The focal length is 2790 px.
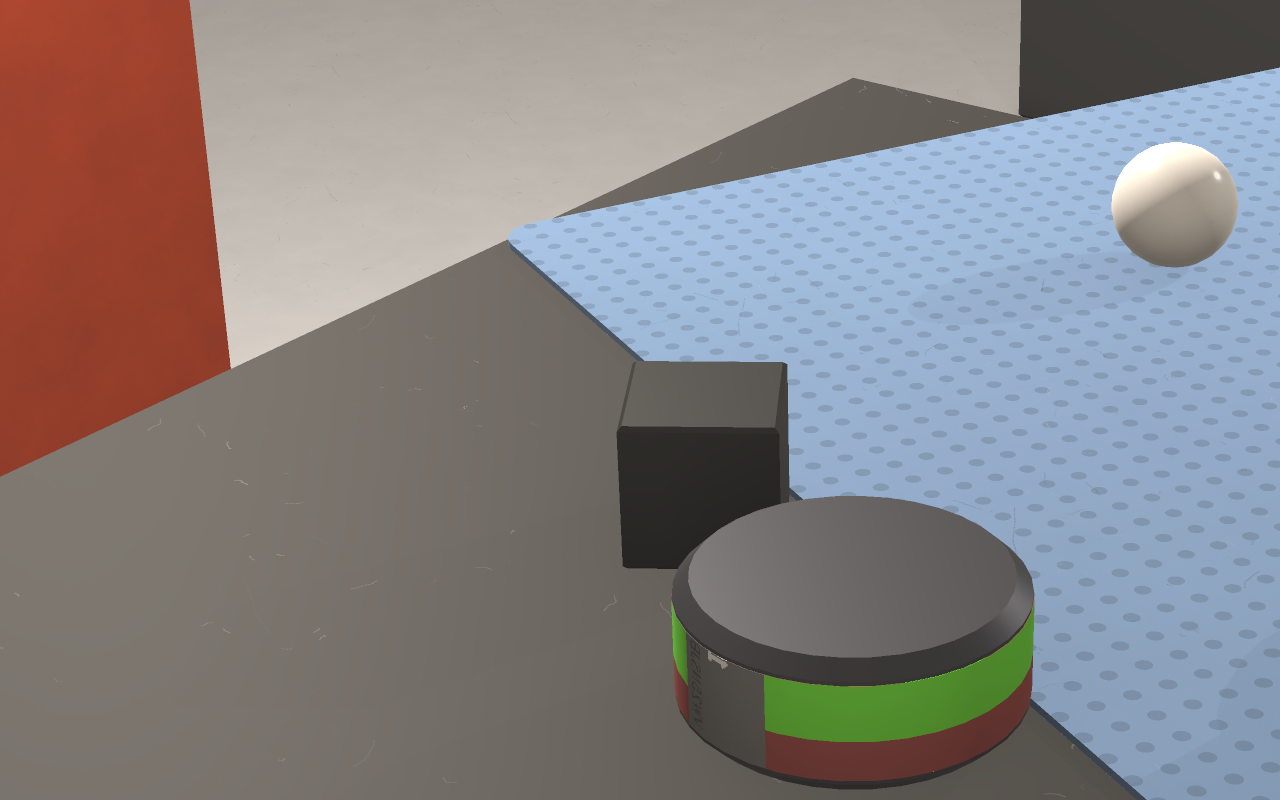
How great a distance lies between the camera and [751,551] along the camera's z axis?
0.664 metres

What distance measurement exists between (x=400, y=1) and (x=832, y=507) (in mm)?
3177

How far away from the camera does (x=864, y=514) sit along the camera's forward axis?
67.9 centimetres

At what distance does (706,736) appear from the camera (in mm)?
645

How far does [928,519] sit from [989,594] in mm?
39

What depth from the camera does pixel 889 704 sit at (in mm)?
620

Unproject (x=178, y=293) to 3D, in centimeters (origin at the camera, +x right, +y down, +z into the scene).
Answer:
(-33.3, -7.7, 200.7)

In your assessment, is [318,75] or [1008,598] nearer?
[1008,598]

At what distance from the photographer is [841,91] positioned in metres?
1.064

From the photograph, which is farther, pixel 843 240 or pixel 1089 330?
pixel 843 240

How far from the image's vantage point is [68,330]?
1936mm

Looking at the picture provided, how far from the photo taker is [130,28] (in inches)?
75.15

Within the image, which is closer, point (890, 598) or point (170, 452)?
point (890, 598)

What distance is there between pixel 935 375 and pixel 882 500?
0.150 meters

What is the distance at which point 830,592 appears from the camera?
0.645 meters

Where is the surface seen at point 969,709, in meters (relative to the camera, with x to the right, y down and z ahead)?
(0.074, 0.070, 0.629)

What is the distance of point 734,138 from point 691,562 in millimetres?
387

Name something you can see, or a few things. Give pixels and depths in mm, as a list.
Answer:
- ball (1175,205): 870 mm
